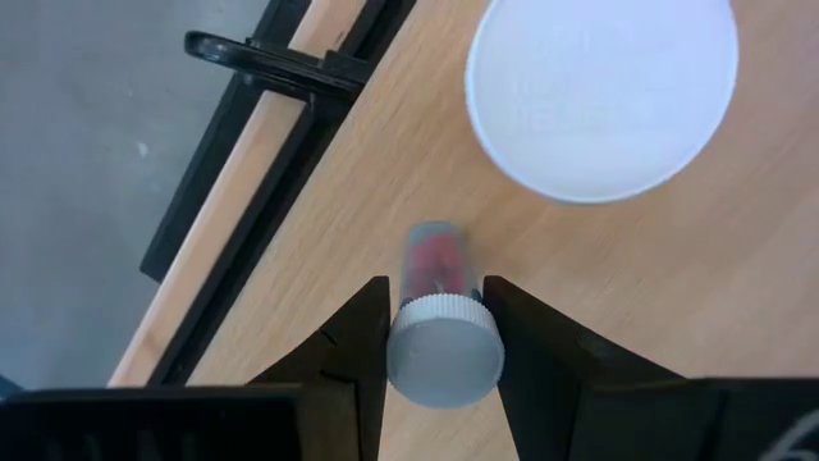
- How far do the fingertips need to slide left or right to match up with the white cap @ [444, 346]? (Unit: centimetres) Format: JSON Use signs: + is right.
- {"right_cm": -0.3}
